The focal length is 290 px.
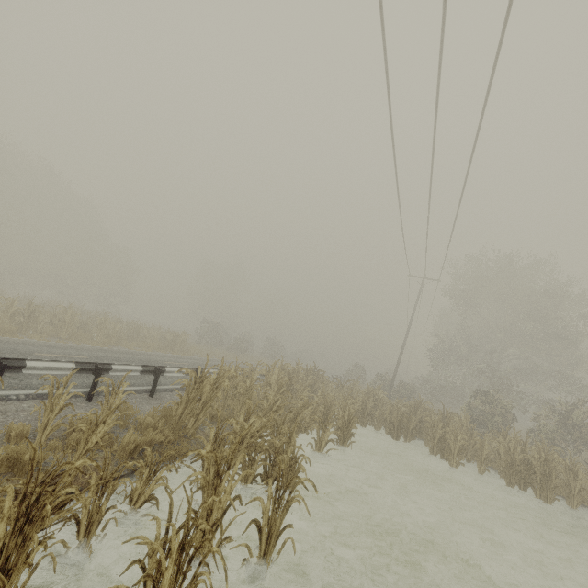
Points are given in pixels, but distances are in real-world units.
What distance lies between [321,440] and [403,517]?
9.00ft

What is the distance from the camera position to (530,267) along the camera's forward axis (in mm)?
28594

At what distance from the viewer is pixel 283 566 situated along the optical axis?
15.4ft

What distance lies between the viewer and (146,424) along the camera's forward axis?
21.1 feet

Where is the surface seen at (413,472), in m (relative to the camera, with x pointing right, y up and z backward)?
(4.31, -6.43, -10.58)

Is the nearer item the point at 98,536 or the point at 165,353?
the point at 98,536

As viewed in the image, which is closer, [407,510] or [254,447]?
[254,447]

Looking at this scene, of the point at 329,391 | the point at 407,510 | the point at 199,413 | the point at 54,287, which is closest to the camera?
the point at 199,413

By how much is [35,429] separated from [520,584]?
978 cm

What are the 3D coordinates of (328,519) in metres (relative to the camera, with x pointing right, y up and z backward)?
(0.75, -4.90, -6.39)

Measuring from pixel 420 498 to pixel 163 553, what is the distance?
865 cm

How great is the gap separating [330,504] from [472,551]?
10.6 ft

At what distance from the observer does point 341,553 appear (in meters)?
5.37

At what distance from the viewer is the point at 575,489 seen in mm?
9812

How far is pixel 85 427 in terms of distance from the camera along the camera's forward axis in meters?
4.20

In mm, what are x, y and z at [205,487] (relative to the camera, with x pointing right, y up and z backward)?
(-1144, -2496, -3795)

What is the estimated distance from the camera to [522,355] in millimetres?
25188

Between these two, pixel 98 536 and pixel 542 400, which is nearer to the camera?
pixel 98 536

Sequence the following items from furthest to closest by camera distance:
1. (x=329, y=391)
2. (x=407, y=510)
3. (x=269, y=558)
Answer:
(x=329, y=391)
(x=407, y=510)
(x=269, y=558)
